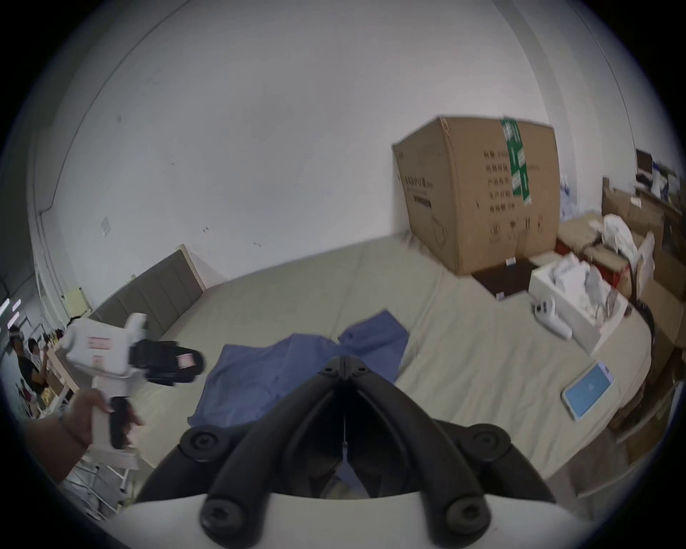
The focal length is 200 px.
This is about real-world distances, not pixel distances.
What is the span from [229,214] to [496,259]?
1.392 meters

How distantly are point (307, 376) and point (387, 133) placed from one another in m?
1.156

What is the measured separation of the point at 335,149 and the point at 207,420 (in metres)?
1.237

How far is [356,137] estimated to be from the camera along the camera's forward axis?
92.5 cm

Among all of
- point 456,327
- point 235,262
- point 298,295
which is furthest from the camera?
point 235,262

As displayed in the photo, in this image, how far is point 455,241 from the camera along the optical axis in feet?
1.892

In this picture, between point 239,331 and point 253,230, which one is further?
point 253,230

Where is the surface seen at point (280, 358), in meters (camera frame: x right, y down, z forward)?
(-0.170, 0.227, 0.504)

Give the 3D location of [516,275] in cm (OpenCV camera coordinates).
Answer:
(56.9, 0.2, 50.8)

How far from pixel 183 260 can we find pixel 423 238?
1534 millimetres

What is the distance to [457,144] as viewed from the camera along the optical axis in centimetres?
42.5

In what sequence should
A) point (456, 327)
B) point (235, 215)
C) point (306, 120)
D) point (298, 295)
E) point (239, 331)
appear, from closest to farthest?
1. point (456, 327)
2. point (239, 331)
3. point (298, 295)
4. point (306, 120)
5. point (235, 215)

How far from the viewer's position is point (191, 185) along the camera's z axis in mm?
1003

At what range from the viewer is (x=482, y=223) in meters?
0.524

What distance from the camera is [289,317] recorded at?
0.673 metres

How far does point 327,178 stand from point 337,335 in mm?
855

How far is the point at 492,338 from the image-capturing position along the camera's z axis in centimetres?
36.7

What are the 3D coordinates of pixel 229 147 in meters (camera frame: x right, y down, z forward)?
(-0.664, -0.746, 0.920)

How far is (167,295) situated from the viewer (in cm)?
94.3

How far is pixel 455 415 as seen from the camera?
26.1 cm

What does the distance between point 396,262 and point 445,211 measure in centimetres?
29.9

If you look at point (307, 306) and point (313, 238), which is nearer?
point (307, 306)

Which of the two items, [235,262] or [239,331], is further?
[235,262]
